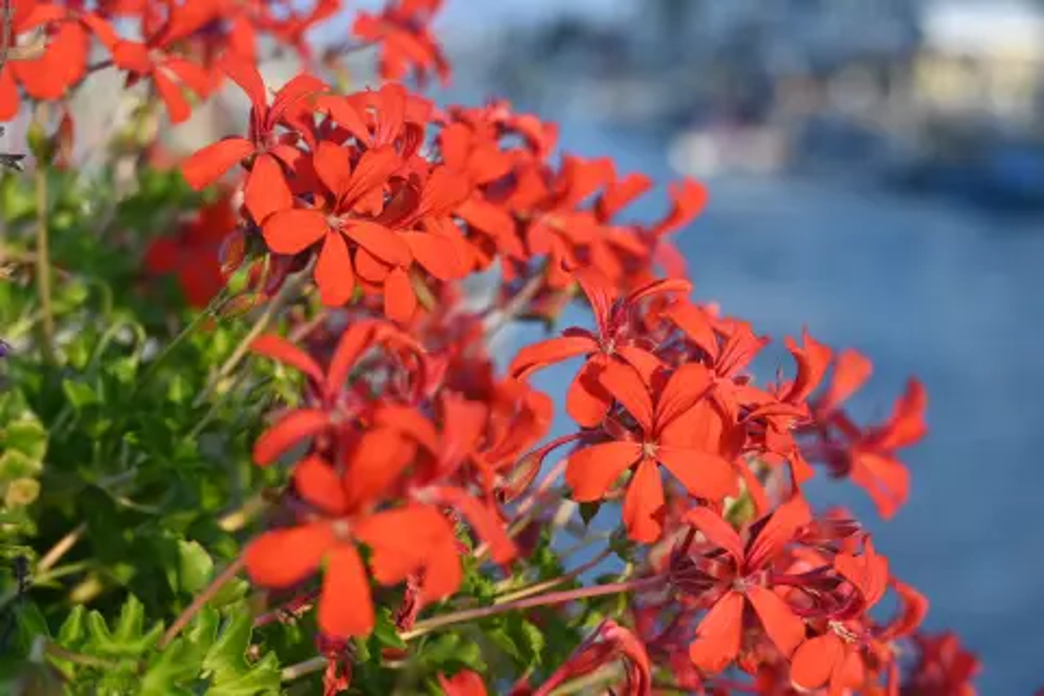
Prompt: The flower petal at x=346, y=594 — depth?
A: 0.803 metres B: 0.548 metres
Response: B: 0.548 metres

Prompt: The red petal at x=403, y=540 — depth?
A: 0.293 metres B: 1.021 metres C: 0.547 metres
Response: C: 0.547 metres

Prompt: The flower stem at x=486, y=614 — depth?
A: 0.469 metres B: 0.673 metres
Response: B: 0.673 metres

